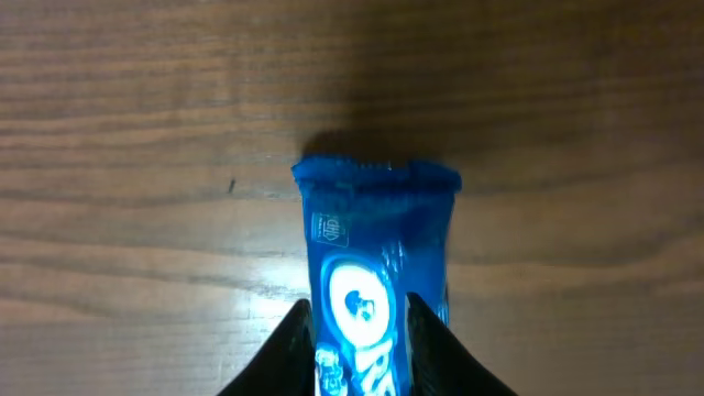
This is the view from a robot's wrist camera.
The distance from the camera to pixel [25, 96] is 14.5 cm.
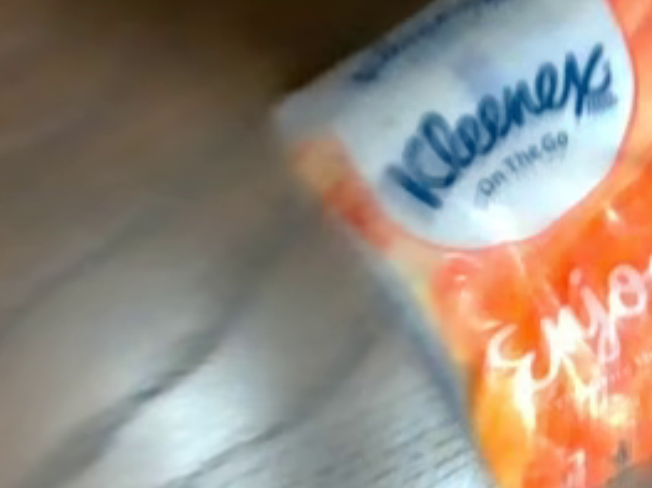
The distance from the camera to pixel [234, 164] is 12.5 cm.
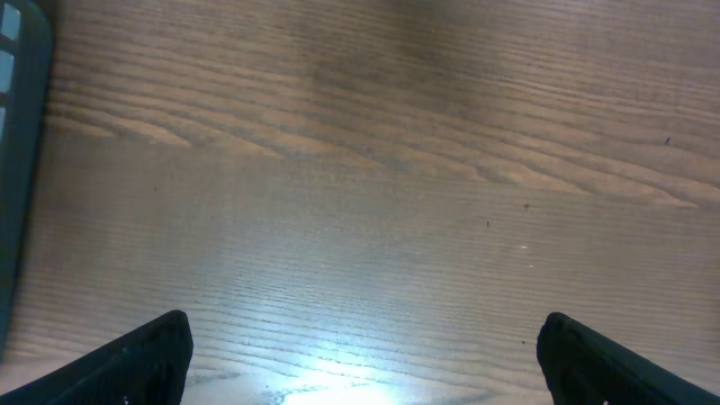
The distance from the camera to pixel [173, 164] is 29.9 cm.
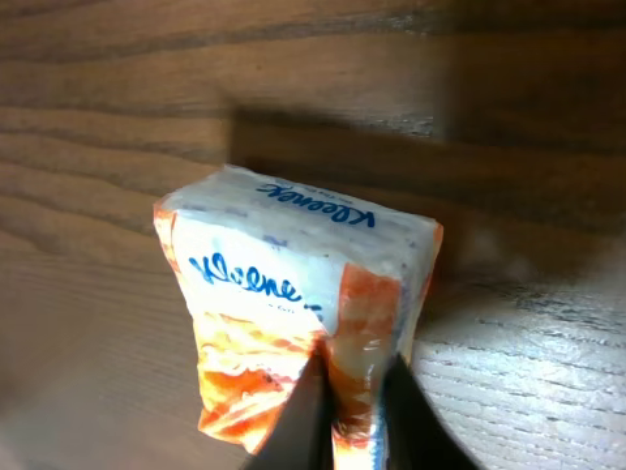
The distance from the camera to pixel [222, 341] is 9.8 cm.
